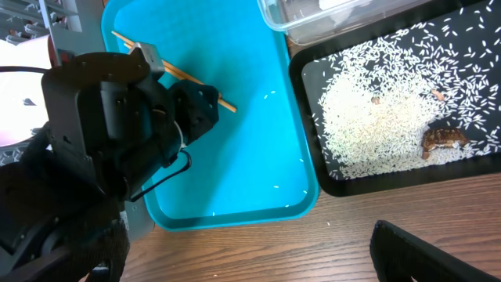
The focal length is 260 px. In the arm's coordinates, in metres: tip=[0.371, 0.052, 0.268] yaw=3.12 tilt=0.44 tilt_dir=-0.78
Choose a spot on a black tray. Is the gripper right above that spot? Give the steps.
Black tray: at (473, 167)
Where the gripper would land: (313, 143)
Offset right in the image ≈ 0.175 m
Offset up in the image ≈ -0.017 m
Image right, in the arm's axes = (cos(yaw), sin(yaw)) = (cos(3.12), sin(3.12)) = (-1.000, 0.022)
Image up, in the arm's axes = (-sin(yaw), cos(yaw)) = (-0.022, -1.000)
Move = offset right × image right + offset up × image up = 0.175 × (-1.000, 0.022) + (-0.017) × (-0.022, -1.000) = (-0.175, 0.021) m
New position = tip + move = (0.371, 0.052) + (-0.175, 0.021) = (0.196, 0.073) m
Distance to move = √((-0.175)² + 0.021²) = 0.176 m
Lined up (within 0.02 m)? 0.176 ≥ 0.02, so no
